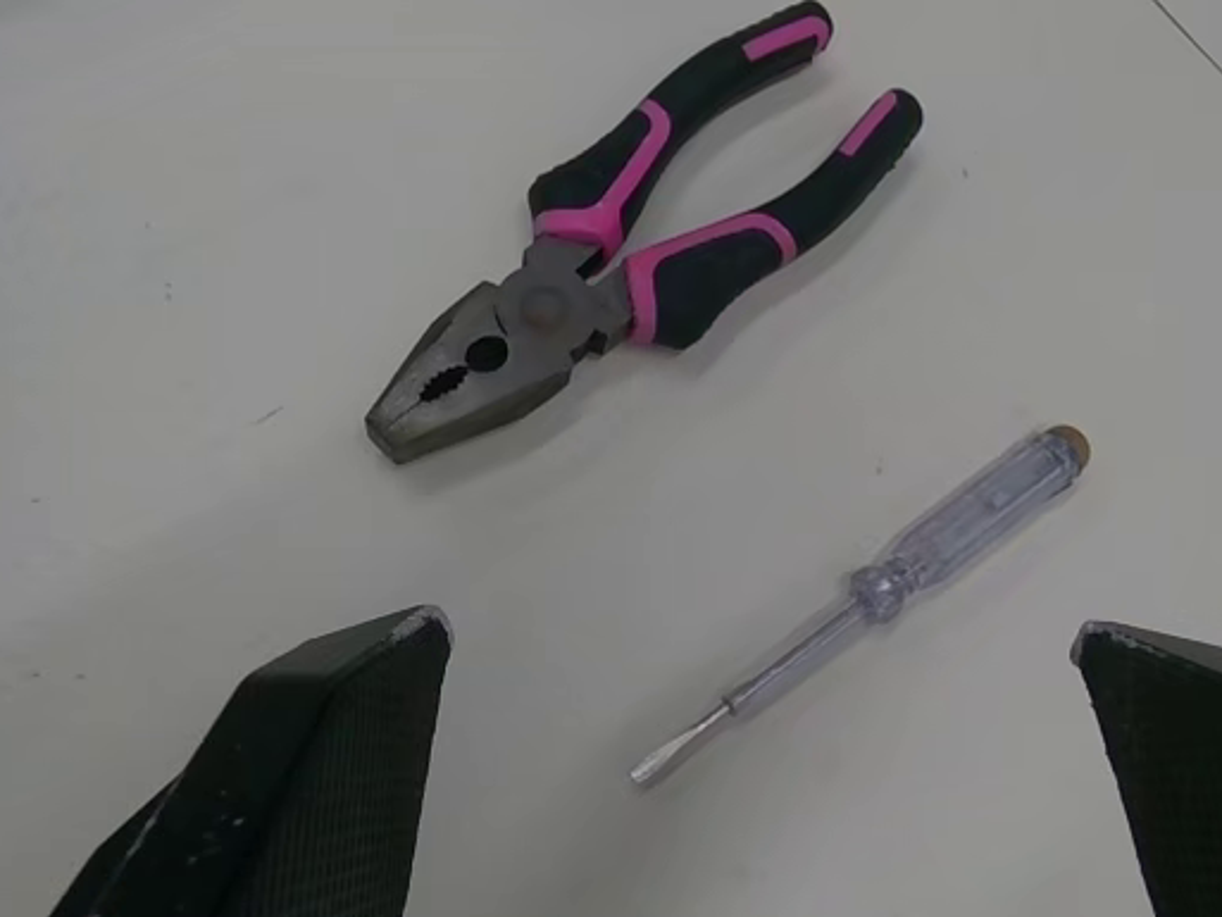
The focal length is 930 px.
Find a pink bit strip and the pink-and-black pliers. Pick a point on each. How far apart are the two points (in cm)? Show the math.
Pink bit strip: at (594, 225), depth ≈ 19.5 cm
Pink-and-black pliers: at (494, 358), depth ≈ 18.6 cm
Offset in the image plane ≈ 3.6 cm
Depth offset = 19.5 - 18.6 = 0.9 cm
Total distance = sqrt(offset in the image plane^2 + depth offset^2) = sqrt(3.6^2 + 0.9^2) = 3.7 cm
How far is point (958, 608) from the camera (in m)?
0.208
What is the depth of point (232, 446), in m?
0.179
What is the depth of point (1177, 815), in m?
0.083
